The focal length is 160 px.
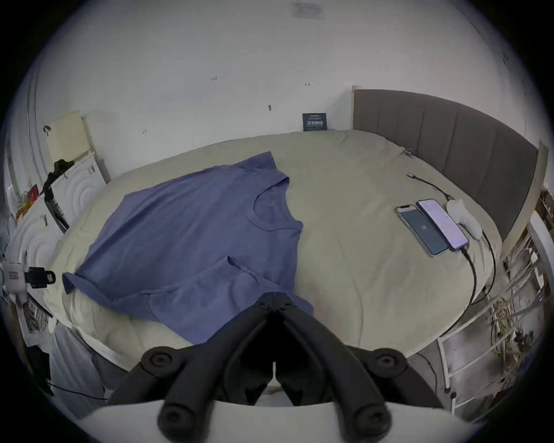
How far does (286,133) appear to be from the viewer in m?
0.981

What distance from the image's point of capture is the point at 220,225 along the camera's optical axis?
12.49 inches

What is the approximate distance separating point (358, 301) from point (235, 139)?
1.135 m

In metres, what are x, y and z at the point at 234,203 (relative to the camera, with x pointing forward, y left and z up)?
(0.366, 0.098, 0.042)

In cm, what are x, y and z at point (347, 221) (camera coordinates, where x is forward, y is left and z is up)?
(30.0, -13.7, 0.1)

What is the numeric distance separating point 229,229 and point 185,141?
1.085 m

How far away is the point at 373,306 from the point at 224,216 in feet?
1.038

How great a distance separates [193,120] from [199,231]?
3.406 feet

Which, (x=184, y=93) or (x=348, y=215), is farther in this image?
(x=184, y=93)

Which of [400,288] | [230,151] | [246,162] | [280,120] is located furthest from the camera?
[280,120]

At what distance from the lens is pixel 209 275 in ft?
0.731

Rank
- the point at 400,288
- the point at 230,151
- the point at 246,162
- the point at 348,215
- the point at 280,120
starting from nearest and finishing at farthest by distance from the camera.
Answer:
1. the point at 400,288
2. the point at 348,215
3. the point at 246,162
4. the point at 230,151
5. the point at 280,120

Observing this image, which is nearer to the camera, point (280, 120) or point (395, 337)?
point (395, 337)

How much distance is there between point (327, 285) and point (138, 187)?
84.4 cm

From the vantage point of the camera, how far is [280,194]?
1.249ft

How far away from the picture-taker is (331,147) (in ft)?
2.014

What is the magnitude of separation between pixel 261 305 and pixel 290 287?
135 millimetres

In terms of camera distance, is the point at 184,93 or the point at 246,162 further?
the point at 184,93

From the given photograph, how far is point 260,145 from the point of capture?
0.752 m

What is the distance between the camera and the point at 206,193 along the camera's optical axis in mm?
401

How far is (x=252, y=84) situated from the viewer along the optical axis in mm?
814

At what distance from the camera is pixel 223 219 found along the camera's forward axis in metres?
0.330

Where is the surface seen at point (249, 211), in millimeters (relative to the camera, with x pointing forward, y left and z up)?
(342, 58, 22)
